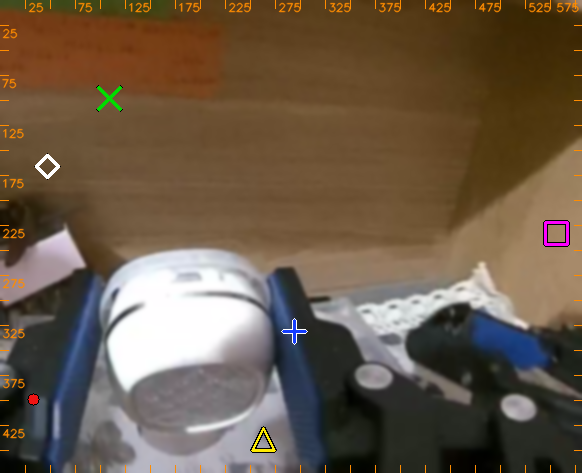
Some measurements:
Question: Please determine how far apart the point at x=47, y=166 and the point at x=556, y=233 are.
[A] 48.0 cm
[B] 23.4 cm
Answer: [A] 48.0 cm

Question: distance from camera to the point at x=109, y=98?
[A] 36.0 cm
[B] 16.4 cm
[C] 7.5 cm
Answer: [A] 36.0 cm

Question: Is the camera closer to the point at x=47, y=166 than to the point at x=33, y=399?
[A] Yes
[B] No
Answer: [B] No

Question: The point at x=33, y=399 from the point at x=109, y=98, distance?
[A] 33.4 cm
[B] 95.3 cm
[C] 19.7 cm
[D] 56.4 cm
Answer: [A] 33.4 cm

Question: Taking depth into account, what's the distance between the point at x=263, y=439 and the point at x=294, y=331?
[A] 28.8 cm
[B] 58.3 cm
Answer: [A] 28.8 cm

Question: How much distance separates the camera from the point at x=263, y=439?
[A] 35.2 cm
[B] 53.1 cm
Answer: [A] 35.2 cm

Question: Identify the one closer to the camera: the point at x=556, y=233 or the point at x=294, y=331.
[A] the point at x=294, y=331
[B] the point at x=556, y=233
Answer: [A] the point at x=294, y=331

